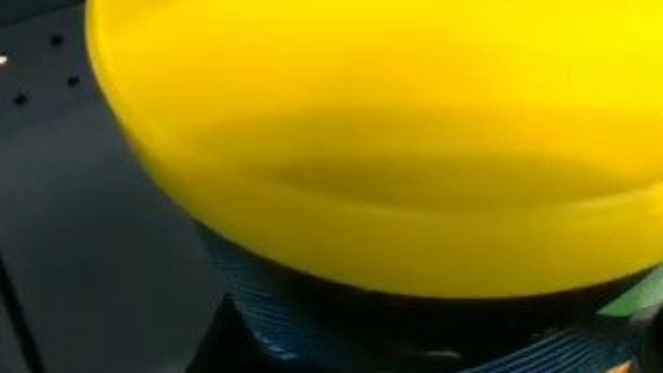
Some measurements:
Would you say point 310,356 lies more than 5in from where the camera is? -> No
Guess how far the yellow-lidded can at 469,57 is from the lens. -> 2.5in
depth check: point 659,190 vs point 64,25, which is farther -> Point 64,25
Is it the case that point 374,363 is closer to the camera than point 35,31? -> Yes
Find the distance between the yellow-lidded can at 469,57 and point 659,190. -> 0.8in
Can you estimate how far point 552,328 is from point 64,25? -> 13.2in
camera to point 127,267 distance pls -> 12.3in
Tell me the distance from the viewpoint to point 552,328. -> 2.5in
